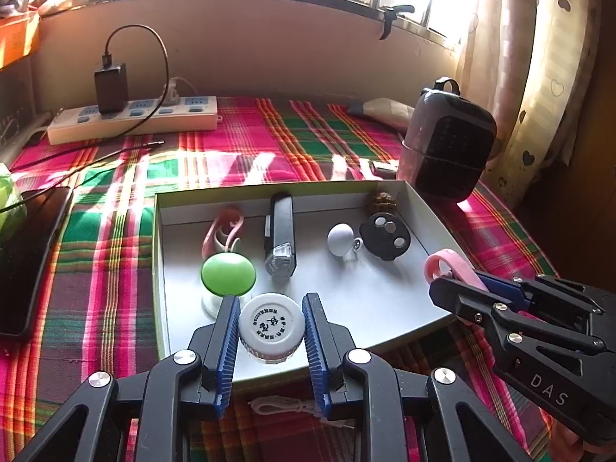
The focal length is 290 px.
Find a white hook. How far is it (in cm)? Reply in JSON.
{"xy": [340, 239], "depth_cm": 22.1}
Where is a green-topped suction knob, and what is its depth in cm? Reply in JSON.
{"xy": [227, 276], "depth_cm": 16.9}
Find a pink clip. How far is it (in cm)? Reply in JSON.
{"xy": [224, 230], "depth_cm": 21.9}
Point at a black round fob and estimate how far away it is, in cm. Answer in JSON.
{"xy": [386, 237], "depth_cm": 23.5}
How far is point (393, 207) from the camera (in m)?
0.26
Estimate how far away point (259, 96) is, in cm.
51.2
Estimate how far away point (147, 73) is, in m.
0.43
